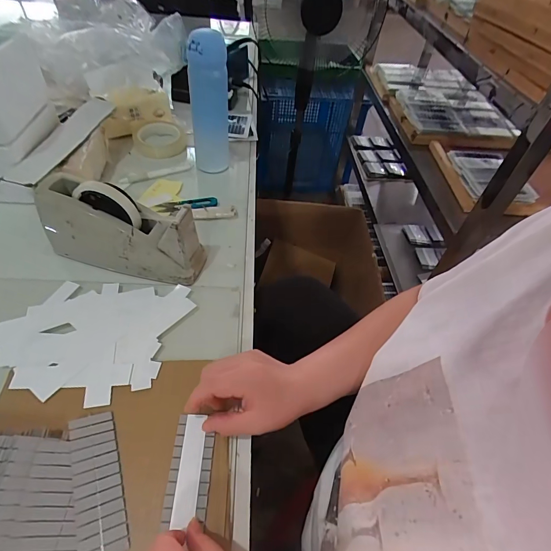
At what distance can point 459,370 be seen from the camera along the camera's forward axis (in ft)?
0.826

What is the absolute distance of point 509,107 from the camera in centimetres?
109.1

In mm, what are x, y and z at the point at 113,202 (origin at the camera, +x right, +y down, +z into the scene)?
(-207, -92, 444)

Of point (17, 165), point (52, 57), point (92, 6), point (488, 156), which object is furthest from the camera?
point (92, 6)

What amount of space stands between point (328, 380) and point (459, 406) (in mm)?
141

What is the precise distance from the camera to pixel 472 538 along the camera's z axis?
0.197 meters

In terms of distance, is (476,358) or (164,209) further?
(164,209)

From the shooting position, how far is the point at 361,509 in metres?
0.263

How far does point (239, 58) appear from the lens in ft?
2.820

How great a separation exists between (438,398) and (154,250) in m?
0.372

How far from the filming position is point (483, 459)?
0.697ft

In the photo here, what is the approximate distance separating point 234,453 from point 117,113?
26.56 inches

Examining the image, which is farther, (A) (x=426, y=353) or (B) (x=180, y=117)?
(B) (x=180, y=117)

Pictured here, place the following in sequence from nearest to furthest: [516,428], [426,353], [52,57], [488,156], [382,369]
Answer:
[516,428] < [426,353] < [382,369] < [52,57] < [488,156]

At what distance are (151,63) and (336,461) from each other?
2.947ft

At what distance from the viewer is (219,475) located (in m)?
0.337

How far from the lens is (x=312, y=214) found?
1069 millimetres

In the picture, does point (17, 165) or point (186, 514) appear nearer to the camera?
point (186, 514)

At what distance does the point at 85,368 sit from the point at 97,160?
396 mm

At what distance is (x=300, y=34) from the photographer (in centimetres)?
173.6

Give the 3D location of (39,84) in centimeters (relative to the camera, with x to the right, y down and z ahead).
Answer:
(-38.9, -31.3, 57.7)

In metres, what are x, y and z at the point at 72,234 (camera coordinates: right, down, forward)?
(-0.274, -0.055, 0.468)

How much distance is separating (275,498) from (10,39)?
1122mm
